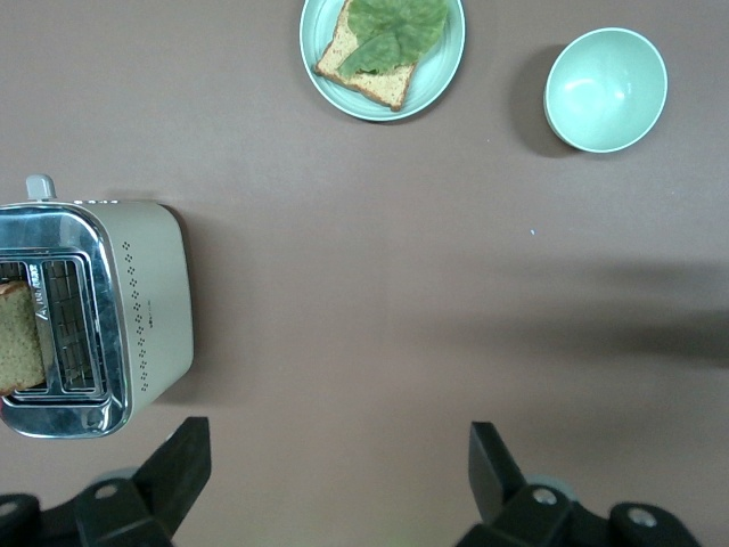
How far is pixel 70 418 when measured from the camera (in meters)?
0.477

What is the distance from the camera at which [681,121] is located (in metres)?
0.549

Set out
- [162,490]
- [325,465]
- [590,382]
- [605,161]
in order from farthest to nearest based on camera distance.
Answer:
[325,465]
[590,382]
[605,161]
[162,490]

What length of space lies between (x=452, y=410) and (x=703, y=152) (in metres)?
0.468

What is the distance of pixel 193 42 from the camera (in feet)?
1.838

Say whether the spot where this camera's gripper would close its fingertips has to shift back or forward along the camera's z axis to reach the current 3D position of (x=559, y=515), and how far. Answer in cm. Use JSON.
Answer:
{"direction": "back", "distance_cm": 6.5}

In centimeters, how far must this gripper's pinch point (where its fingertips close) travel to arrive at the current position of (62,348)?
43.5

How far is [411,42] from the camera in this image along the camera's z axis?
1.715 feet

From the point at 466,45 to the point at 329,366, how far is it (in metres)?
0.458

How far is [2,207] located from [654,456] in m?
0.857

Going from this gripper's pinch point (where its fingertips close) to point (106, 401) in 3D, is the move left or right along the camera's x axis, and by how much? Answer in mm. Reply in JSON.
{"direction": "left", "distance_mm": 272}

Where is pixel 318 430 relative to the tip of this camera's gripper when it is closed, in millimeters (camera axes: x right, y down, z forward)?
(-62, 159, 480)

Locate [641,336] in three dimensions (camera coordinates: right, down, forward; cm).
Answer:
(37.3, 7.9, 59.7)

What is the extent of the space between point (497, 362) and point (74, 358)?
516 mm

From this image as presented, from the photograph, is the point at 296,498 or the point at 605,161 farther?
the point at 296,498

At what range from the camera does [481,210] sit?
57.9cm

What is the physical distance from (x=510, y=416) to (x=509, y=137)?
383 mm

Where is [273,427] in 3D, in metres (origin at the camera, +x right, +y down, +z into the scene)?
(-0.138, 0.220, 0.647)

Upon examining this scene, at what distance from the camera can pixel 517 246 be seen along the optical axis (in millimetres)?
585

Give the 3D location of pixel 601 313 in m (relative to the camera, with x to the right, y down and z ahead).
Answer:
(0.317, 0.048, 0.594)

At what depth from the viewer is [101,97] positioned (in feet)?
1.893

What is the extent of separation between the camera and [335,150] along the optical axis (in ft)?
1.888

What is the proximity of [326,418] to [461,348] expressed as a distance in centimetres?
22.0

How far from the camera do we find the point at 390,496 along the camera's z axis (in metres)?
0.657

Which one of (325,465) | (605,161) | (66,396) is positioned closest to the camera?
(66,396)

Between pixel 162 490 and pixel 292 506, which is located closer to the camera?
pixel 162 490

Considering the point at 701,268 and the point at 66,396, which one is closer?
the point at 66,396
